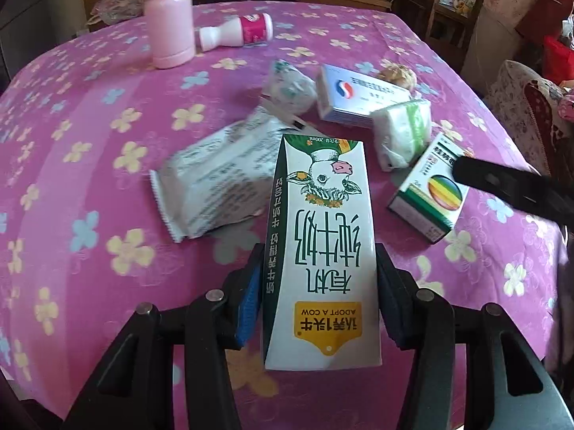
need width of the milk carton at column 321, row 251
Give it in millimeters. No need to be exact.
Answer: My estimate is 48mm.
